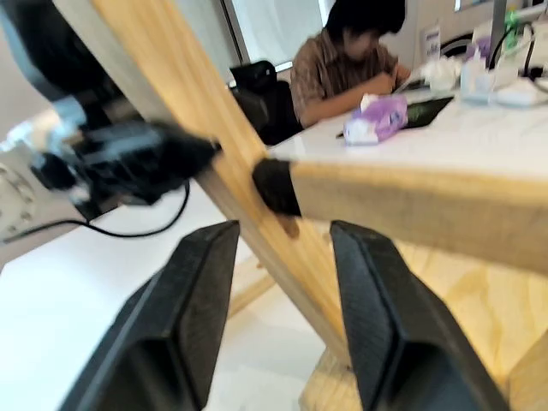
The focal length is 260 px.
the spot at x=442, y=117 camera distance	605 mm
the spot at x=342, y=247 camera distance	83 mm
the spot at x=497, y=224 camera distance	79 mm
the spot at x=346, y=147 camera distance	656 mm
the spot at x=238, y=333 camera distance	253 mm
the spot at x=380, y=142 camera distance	607 mm
